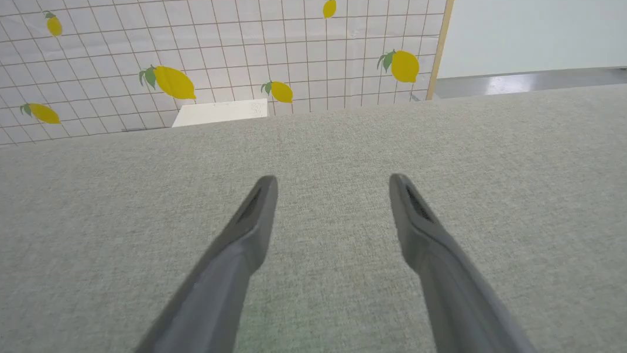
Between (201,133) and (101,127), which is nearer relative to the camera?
(201,133)

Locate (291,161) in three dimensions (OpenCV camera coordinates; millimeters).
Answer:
(-15, -11, 203)

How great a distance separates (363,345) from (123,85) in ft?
2.676

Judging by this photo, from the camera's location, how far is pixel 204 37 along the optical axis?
652mm

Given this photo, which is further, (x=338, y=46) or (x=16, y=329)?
(x=338, y=46)

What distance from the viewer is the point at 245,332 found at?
0.380ft

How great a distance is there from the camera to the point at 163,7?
0.602m

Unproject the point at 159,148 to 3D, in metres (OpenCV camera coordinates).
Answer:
(-0.124, -0.022, 0.232)

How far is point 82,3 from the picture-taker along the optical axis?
0.574m

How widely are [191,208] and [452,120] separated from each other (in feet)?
0.702

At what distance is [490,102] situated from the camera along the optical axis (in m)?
0.268

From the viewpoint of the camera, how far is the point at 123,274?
0.463 feet

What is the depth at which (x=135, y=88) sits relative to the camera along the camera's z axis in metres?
0.709

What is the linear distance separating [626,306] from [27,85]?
102.5 cm

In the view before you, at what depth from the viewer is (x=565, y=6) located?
0.890 m

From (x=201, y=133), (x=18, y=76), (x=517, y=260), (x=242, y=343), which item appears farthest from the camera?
(x=18, y=76)

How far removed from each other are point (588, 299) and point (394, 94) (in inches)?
29.86

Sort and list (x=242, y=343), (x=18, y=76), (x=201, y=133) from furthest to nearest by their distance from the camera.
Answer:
1. (x=18, y=76)
2. (x=201, y=133)
3. (x=242, y=343)

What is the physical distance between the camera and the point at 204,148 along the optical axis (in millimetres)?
227

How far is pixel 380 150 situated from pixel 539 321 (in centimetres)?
13.1

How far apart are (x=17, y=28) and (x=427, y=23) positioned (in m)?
0.927

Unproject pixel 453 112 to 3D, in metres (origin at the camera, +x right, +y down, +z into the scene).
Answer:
(0.125, -0.058, 0.252)

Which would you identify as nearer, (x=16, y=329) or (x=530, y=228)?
(x=16, y=329)
